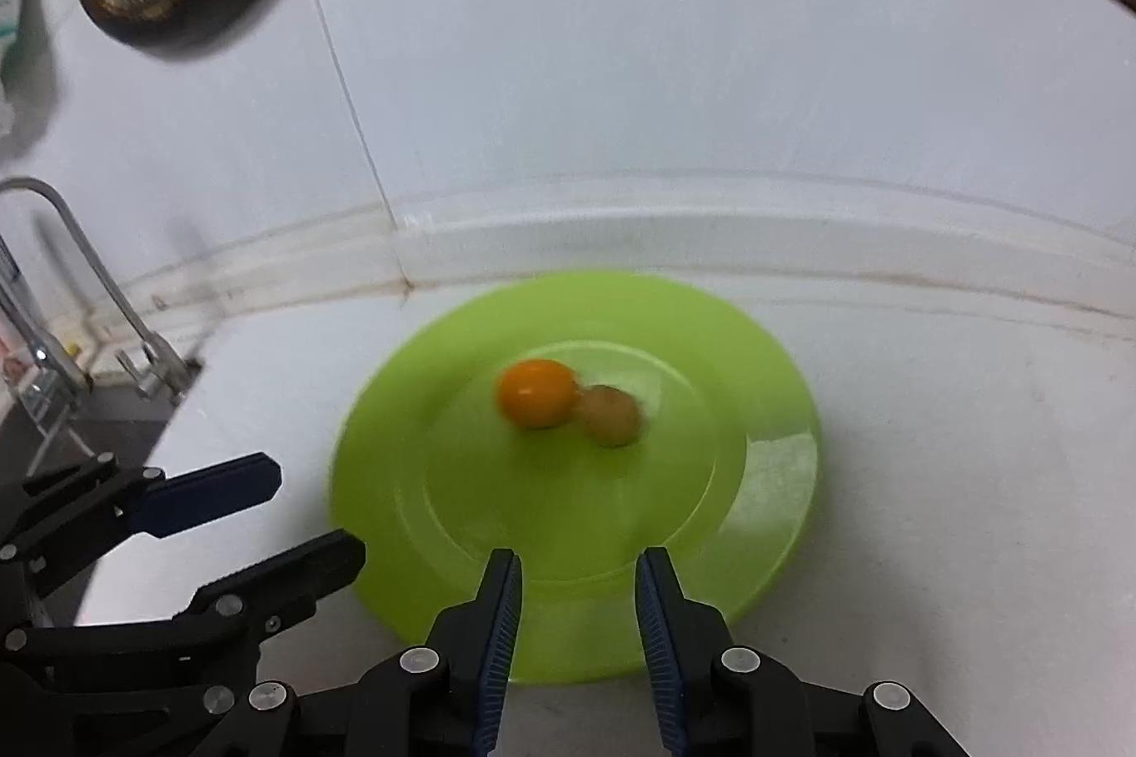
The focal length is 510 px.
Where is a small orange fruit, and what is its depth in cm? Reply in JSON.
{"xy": [535, 391], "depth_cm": 22.0}
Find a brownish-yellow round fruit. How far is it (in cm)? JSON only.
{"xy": [610, 414], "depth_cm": 21.7}
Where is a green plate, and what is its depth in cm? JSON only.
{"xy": [434, 478], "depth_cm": 23.1}
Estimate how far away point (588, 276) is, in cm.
28.5
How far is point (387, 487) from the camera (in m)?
0.222
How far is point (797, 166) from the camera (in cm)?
25.4
